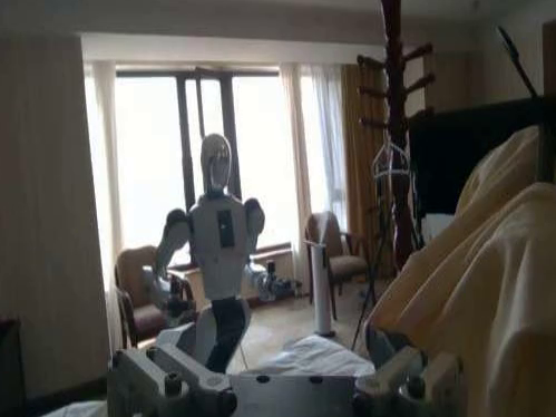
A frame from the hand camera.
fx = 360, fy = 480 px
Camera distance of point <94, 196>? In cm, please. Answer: about 300.3 cm
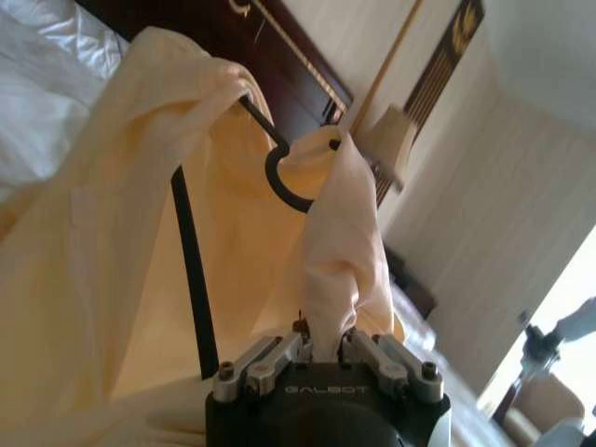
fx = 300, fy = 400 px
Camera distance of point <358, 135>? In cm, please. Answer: about 217.9 cm
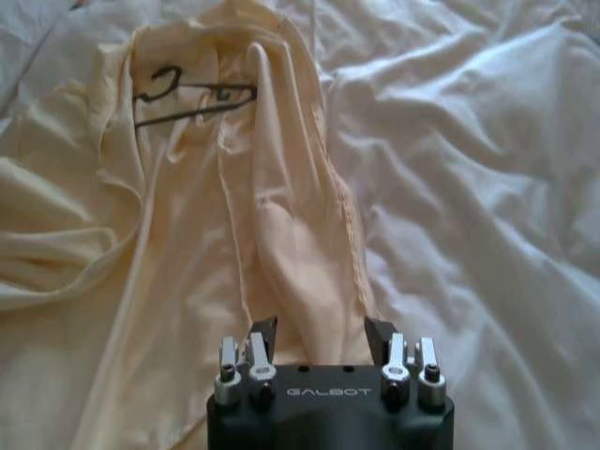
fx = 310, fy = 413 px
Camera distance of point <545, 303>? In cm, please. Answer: about 26.3 cm
